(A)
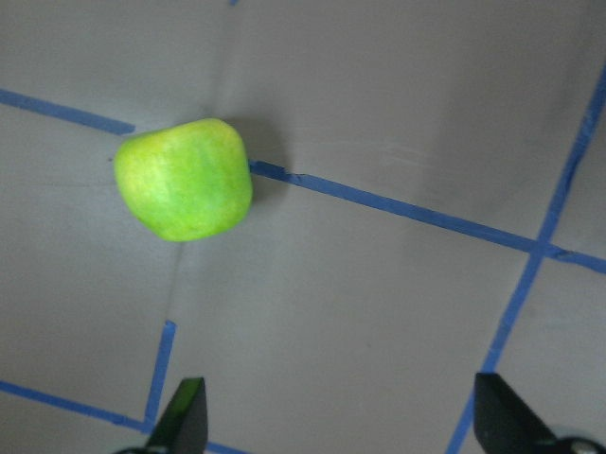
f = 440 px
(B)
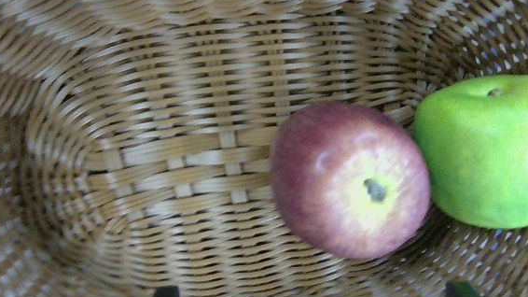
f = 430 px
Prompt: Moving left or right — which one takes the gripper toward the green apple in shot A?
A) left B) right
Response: A)

